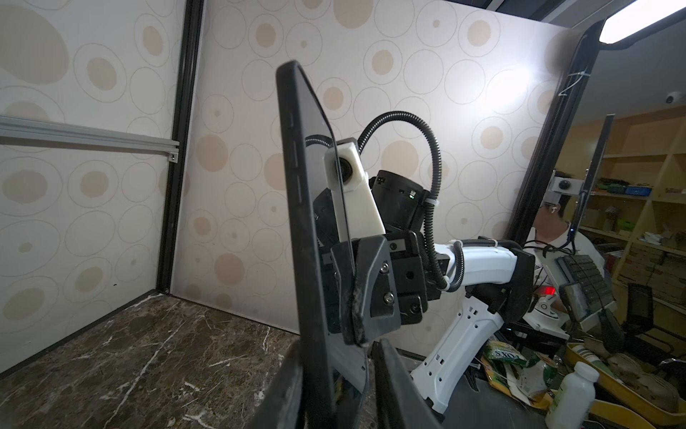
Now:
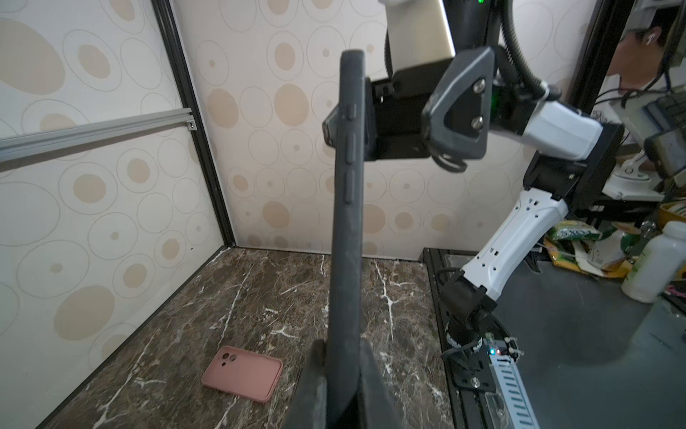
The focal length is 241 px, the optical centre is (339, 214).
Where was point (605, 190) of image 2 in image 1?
[526, 318]
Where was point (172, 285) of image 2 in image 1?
[68, 326]
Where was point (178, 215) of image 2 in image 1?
[117, 242]
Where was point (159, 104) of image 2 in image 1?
[148, 129]
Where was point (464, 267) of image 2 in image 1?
[413, 373]
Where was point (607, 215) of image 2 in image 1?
[530, 343]
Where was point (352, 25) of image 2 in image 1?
[351, 129]
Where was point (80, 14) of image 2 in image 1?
[109, 34]
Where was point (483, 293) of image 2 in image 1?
[430, 407]
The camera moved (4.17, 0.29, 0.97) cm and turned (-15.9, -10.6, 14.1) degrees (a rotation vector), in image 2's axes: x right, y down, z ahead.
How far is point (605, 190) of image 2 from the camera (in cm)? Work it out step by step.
In image 1: (526, 318)
Lens distortion: small, but non-square pixels can throw off triangulation
Depth by eye ≈ 98.0 cm
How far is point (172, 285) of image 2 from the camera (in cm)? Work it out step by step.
In image 1: (68, 326)
Lens distortion: small, but non-square pixels can throw off triangulation
Depth by eye ≈ 71.2 cm
